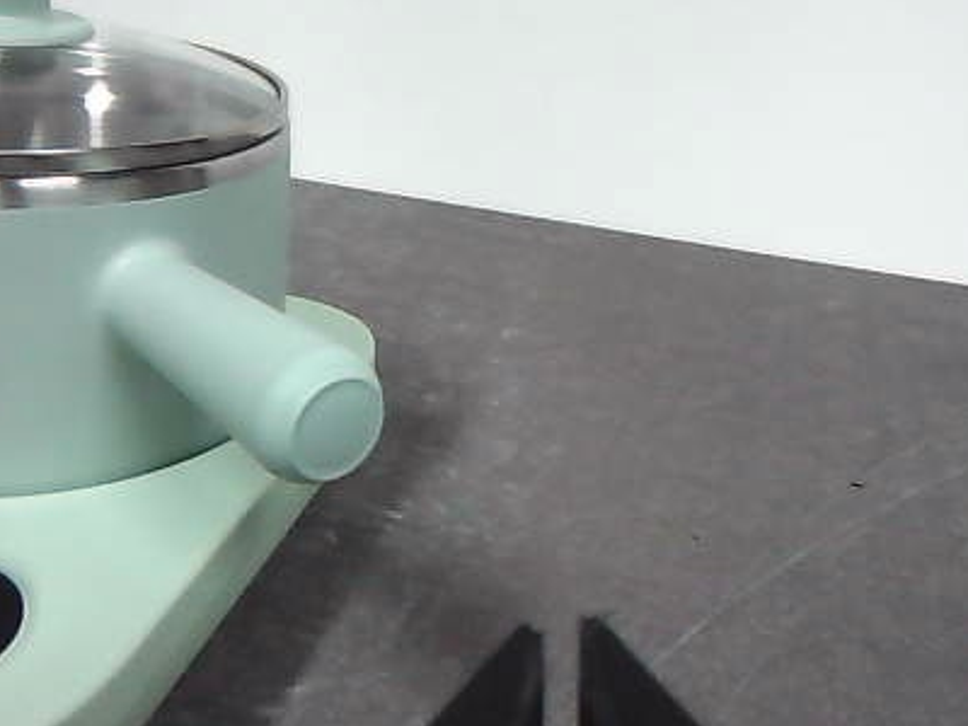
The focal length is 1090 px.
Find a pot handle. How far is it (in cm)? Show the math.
Pixel: (240, 366)
Edges: (202, 411), (273, 307)
Size in the image = √((273 - 202)² + (411 - 307)²) = 126 px
True size ≈ 2.9 cm
Distance = focal length · true size / size in the image = 1090 · 2.9 / 126 = 25.1 cm
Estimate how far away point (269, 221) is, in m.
0.319
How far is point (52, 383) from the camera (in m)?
0.280
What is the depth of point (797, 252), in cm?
72.5
